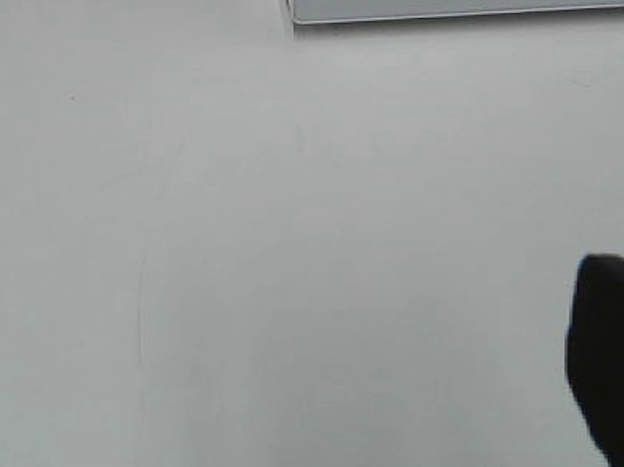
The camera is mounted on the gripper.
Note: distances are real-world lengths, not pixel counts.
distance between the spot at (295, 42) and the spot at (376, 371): 24.3 centimetres
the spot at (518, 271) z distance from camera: 43.5 centimetres
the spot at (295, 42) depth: 53.5 centimetres
